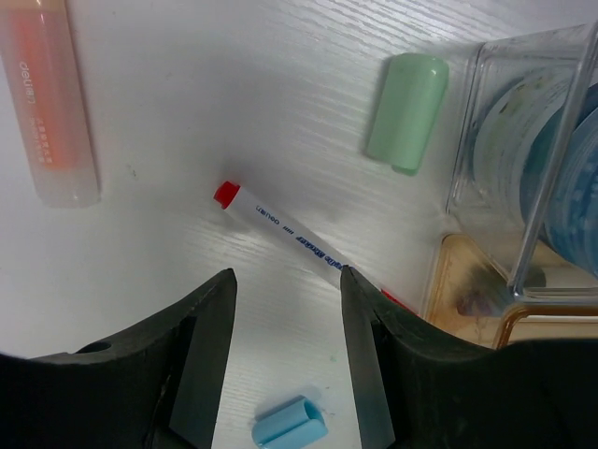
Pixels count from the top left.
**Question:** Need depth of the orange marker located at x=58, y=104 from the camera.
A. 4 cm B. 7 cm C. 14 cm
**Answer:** C. 14 cm

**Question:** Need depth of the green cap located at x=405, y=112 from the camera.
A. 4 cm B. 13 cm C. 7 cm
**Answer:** B. 13 cm

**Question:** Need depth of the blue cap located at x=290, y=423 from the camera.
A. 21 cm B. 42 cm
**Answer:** A. 21 cm

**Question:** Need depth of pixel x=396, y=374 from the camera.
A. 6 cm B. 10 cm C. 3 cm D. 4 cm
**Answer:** A. 6 cm

